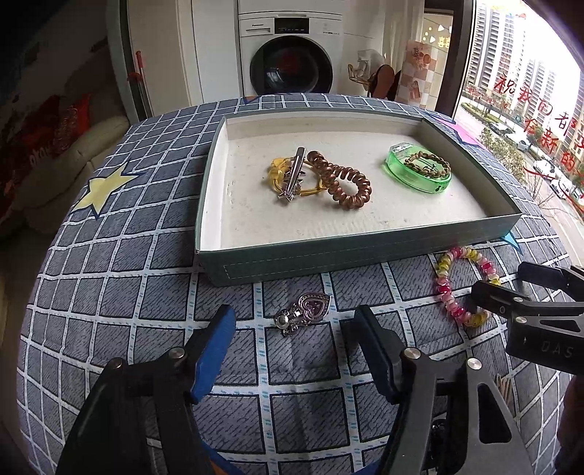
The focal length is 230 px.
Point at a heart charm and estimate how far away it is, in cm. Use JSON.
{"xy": [305, 311], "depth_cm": 12.3}
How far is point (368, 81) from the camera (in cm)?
98.0
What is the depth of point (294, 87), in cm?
104.1
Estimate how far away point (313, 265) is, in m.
0.13
